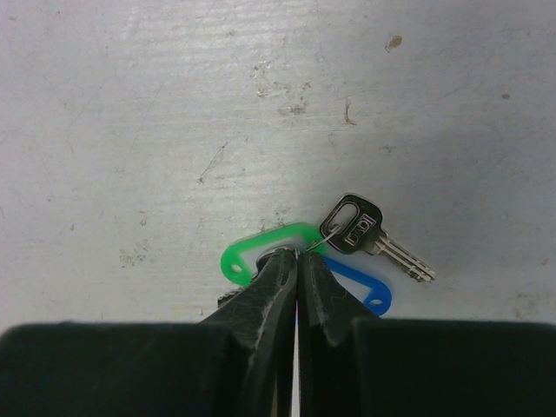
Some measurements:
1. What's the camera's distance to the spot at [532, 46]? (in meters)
0.12 m
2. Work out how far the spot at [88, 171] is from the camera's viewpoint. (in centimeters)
17 cm
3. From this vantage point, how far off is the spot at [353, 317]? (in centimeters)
8 cm
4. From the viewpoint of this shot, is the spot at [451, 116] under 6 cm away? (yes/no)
no
